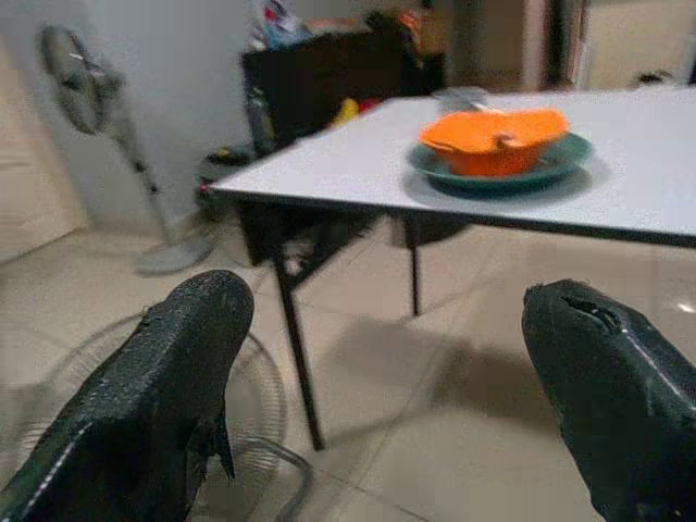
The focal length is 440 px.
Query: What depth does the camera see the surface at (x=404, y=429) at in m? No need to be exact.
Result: 1.03
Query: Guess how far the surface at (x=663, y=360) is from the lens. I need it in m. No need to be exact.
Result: 0.07
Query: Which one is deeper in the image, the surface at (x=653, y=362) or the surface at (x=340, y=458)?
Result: surface at (x=340, y=458)
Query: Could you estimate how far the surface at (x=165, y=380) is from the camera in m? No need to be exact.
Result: 0.06
